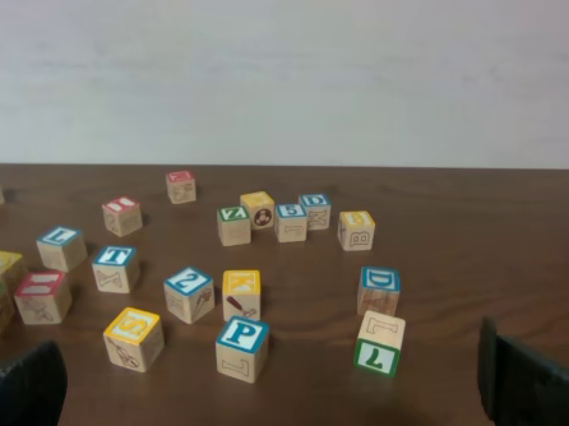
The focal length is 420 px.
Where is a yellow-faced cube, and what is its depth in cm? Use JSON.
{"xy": [355, 228], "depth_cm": 42.6}
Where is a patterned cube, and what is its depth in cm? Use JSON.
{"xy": [188, 287], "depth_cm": 33.3}
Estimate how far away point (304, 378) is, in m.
0.299
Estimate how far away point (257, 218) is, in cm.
45.6
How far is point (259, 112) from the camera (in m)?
0.590
